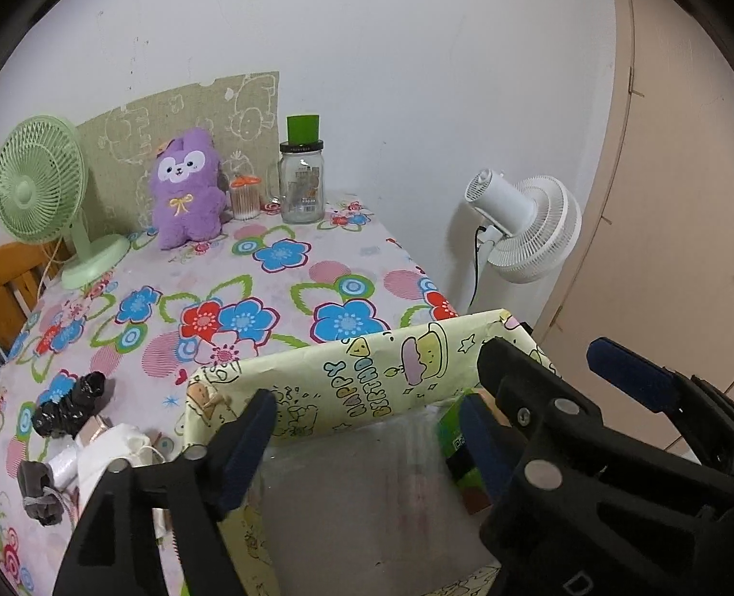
**Is the spot at (220,290) located more distant from the camera compared to the yellow birthday-paper box at (344,389)? Return a boolean.**
true

**Depth reading at the spot at (421,167)?**
0.64 m

**If I'm looking through this camera, how far away is the purple plush?**
0.40 m

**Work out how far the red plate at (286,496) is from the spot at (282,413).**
red plate not found

**Estimate how far from the lens the floral tablecloth at (277,288) is.**
0.35 m

**Next: the spot at (356,282) or the spot at (153,240), which is closer to the camera?**
the spot at (356,282)

